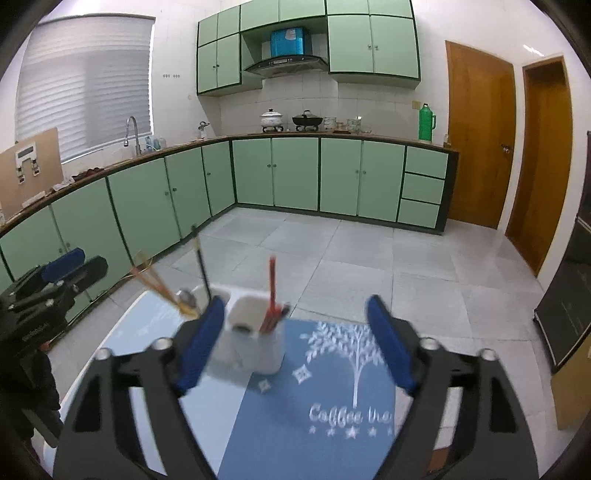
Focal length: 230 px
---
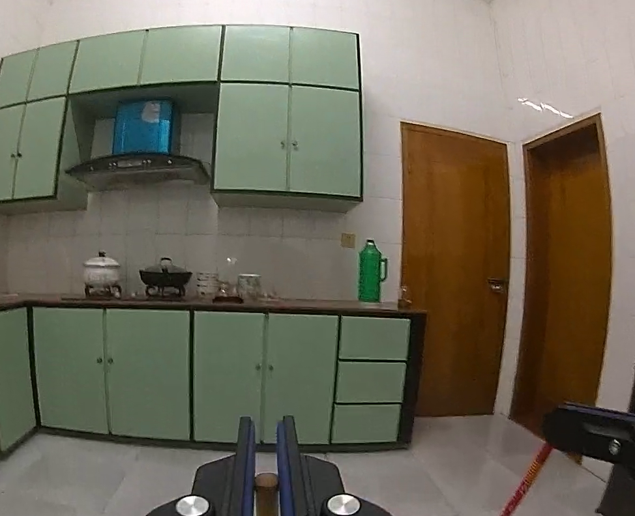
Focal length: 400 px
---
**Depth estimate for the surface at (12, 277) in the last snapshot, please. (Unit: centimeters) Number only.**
221

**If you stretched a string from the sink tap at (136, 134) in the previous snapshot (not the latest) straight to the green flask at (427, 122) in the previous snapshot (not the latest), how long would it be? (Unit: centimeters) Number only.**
244

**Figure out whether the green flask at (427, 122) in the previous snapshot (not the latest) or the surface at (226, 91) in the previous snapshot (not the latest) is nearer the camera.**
green flask at (427, 122) in the previous snapshot (not the latest)

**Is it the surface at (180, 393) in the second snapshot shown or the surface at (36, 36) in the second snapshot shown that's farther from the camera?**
surface at (36, 36) in the second snapshot shown

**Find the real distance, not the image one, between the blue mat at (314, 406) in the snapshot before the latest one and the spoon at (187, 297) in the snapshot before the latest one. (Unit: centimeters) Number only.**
26

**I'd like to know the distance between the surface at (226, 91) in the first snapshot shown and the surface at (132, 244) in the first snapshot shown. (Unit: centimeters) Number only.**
199

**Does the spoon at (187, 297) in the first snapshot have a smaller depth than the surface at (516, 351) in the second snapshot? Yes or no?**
Yes

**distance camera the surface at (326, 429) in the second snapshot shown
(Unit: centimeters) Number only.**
196

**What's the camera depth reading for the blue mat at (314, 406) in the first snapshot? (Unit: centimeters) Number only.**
27

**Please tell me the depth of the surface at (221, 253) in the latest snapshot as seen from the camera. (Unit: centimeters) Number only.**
245

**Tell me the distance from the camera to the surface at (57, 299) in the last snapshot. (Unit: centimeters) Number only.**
186

